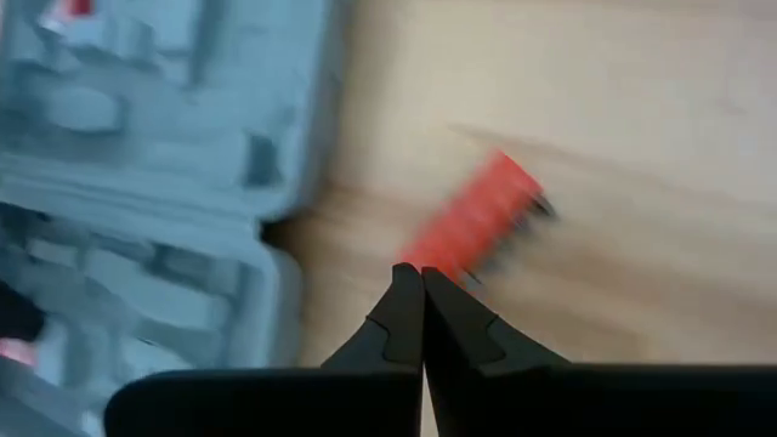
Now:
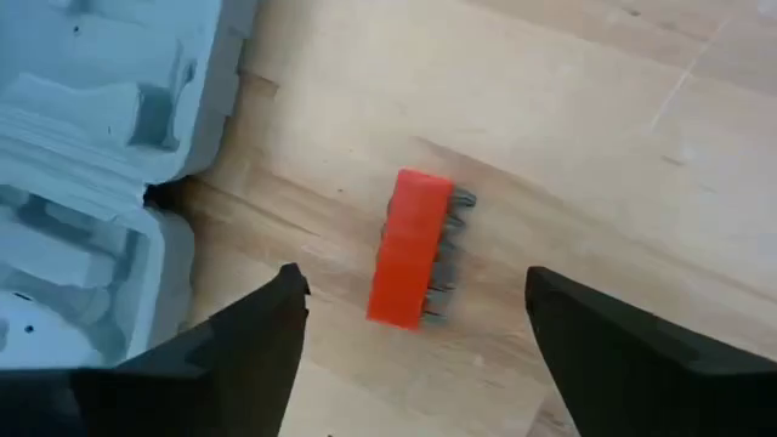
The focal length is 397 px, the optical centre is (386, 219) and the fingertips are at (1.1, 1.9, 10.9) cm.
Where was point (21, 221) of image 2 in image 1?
[147, 272]
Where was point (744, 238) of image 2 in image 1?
out of view
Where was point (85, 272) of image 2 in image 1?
[203, 313]
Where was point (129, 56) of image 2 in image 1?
[233, 110]
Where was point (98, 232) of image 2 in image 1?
[214, 276]
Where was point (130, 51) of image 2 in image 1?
[234, 106]
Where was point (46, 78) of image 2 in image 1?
[166, 139]
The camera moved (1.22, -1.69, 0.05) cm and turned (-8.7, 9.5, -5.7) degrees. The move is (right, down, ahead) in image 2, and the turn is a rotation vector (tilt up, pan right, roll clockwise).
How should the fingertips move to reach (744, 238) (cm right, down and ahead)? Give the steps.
Same point in image 1: out of view, so can't triangulate
Depth by eye ≈ 10.9 cm
Right of the camera ≈ 10.0 cm
Down from the camera ≈ 0.5 cm
Offset = (right, down, depth) − fingertips = (10.0, 0.5, 10.9) − (1.1, 1.9, 10.9) = (8.9, -1.4, 0.0) cm
Would the fingertips close on that exact spot? no
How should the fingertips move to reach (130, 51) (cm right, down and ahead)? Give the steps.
Same point in image 1: (234, 106)
Lens distortion: small
Corrected for the turn = (234, 106) rotated by (8.7, -9.5, 5.7) degrees = (157, 4)
Disparity in y = 4 − 51 = -47 px
Pixels from centre = 4 − 219 = -215 px
Depth = (focal length × move down − pixels from centre × move ahead) / disparity = (397 × (-1.69) − (-215) × 0.05) / (-47) = (-670.93 − (-10.75)) / (-47) = -660.18 / (-47) = 14.0 cm
Right of the camera ≈ -9.2 cm
Down from the camera ≈ -6.0 cm
Offset = (right, down, depth) − fingertips = (-9.2, -6.0, 14.0) − (1.1, 1.9, 10.9) = (-10.3, -7.9, 3.1) cm
Would the fingertips close on that exact spot? no
